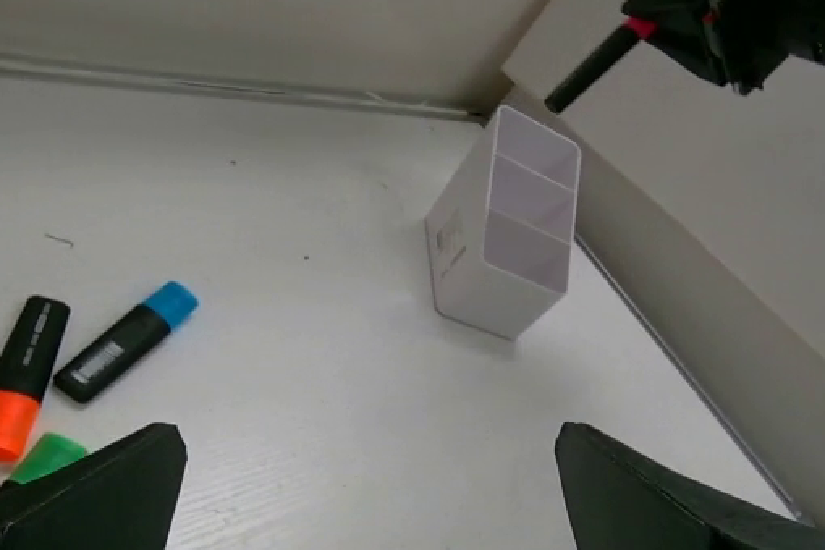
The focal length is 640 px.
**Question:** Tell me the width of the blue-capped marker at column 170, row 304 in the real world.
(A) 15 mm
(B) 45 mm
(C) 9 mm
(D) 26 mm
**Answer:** D

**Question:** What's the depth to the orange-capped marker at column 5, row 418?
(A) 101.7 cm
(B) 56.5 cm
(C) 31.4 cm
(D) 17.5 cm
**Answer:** C

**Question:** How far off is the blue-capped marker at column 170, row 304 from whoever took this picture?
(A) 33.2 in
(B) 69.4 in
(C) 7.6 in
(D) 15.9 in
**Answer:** D

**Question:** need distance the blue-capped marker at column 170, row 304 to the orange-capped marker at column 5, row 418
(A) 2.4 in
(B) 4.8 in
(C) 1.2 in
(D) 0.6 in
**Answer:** B

